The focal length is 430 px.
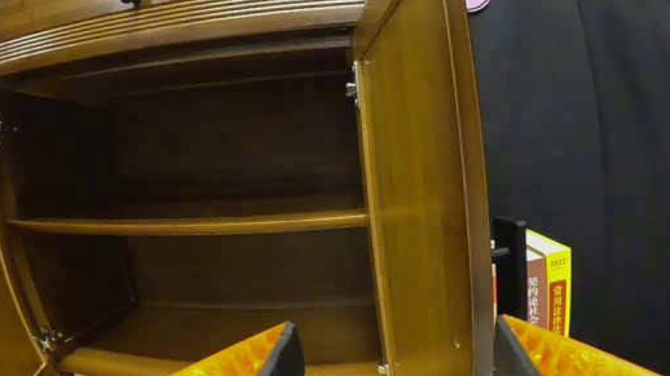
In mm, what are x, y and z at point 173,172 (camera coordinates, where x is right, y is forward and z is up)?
(-370, 900, 30)

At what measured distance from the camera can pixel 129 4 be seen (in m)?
0.450

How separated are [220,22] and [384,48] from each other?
0.242 m

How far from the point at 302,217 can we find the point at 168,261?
60.6cm

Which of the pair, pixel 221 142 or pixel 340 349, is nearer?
pixel 340 349

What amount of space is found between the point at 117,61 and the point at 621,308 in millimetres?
1357

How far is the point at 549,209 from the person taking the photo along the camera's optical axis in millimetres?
1017

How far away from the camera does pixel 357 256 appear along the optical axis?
3.017 ft

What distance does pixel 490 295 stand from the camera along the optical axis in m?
0.181

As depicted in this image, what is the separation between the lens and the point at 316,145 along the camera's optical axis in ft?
2.894

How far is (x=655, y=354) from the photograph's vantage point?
809mm

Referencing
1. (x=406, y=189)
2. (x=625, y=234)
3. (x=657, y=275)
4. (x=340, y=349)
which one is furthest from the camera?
(x=625, y=234)

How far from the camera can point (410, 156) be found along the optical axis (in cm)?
27.0

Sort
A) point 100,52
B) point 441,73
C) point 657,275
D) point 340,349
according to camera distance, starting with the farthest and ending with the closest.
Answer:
point 657,275, point 340,349, point 100,52, point 441,73

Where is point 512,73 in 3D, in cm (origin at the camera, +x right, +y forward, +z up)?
(48.0, 100.3, 34.7)

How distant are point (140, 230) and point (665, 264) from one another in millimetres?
1142

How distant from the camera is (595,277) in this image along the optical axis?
1.009m

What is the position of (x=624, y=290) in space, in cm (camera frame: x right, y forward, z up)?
(80.4, 94.9, -37.0)

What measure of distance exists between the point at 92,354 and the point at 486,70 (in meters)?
1.192

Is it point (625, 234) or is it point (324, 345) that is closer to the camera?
point (324, 345)

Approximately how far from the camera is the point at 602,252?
1.003 meters

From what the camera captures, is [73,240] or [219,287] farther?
[219,287]

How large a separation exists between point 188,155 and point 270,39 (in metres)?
0.518
